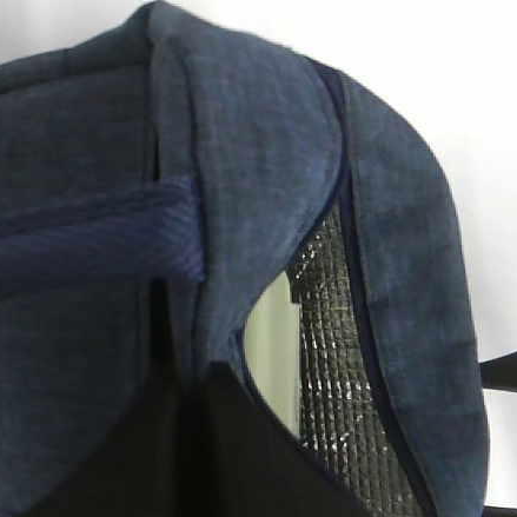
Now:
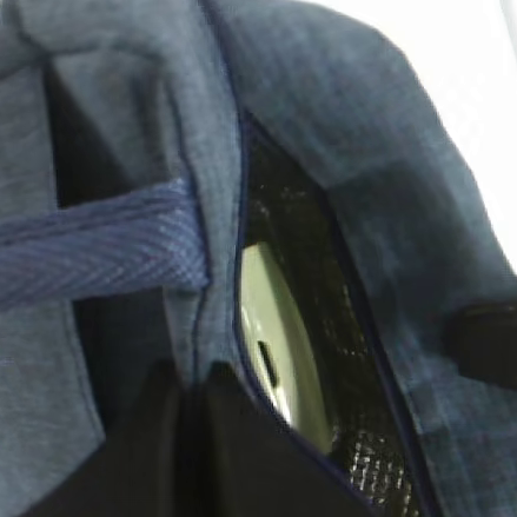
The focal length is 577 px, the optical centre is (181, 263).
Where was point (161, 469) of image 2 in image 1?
on the gripper
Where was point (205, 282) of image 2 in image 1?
moved
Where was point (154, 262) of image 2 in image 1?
moved
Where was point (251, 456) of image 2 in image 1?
on the gripper
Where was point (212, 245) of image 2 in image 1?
moved
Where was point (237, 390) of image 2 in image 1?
on the gripper
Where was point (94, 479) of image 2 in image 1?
on the gripper
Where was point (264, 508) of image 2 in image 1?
on the gripper
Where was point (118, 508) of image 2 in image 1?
on the gripper
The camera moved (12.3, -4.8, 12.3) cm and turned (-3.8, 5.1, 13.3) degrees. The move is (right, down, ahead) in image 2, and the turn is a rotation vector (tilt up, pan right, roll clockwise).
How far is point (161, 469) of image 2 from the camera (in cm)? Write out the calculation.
In image 1: it moves with the camera, so can't triangulate
Depth by eye ≈ 7.7 cm
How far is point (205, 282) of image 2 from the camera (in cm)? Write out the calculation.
In image 1: it moved, so can't triangulate
Depth by eye ≈ 10.8 cm
